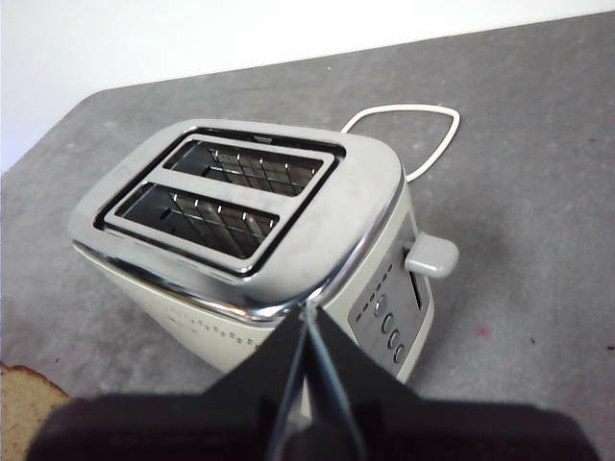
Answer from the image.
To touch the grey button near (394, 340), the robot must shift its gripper five centimetres to the right, ten centimetres down and thirteen centimetres forward.
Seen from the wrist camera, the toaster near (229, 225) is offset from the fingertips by six centimetres to the left.
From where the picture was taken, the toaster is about thirty-two centimetres away.
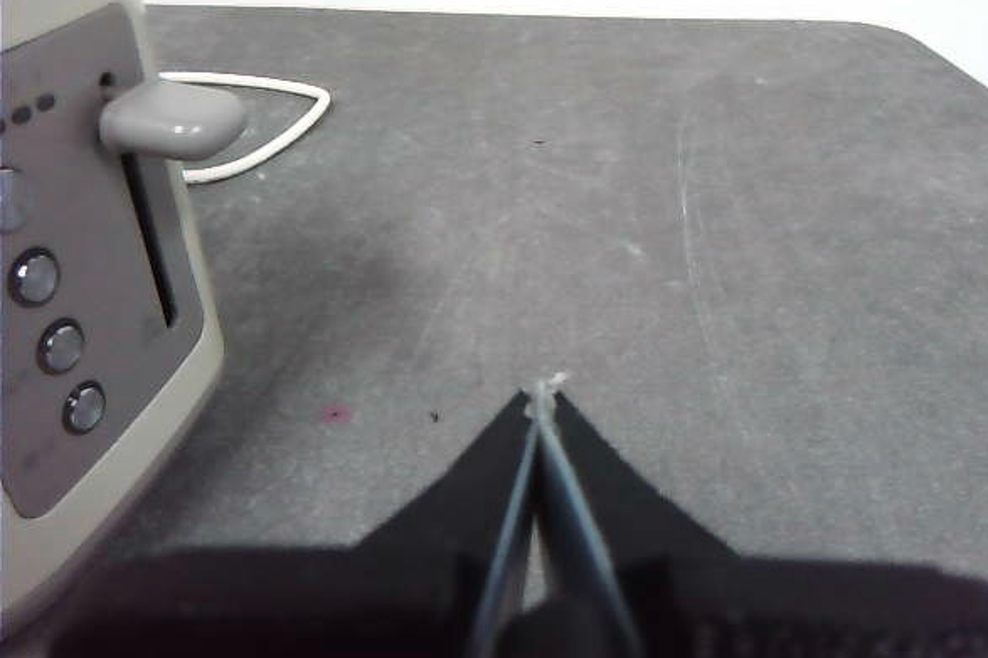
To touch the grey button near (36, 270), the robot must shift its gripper twelve centimetres to the left, one centimetre up and five centimetres forward.
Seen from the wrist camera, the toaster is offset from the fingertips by twelve centimetres to the left.
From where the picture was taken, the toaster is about twenty-one centimetres away.
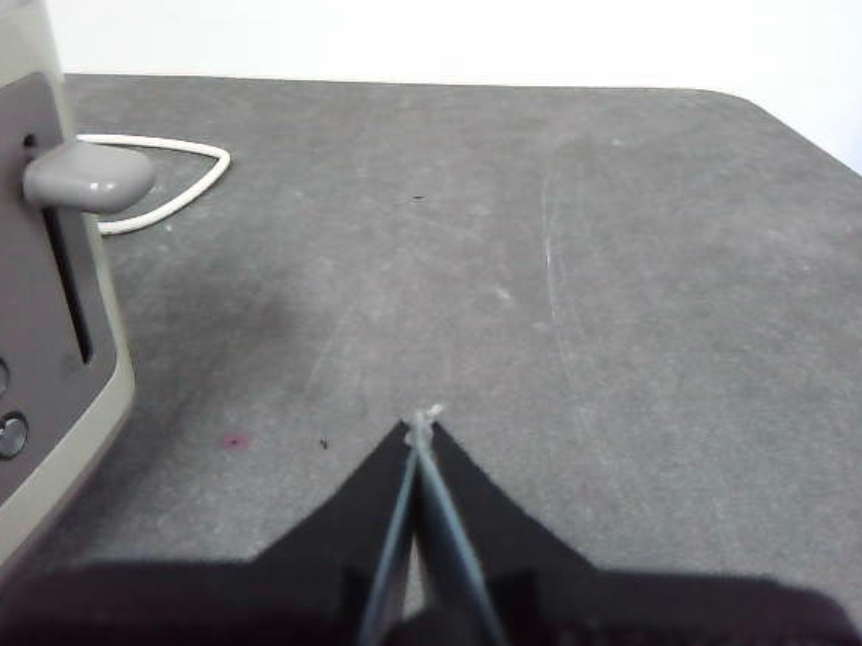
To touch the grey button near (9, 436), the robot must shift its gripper twelve centimetres to the left, four centimetres down and six centimetres forward.
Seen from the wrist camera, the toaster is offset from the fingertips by twelve centimetres to the left.
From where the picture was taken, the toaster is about twenty-one centimetres away.
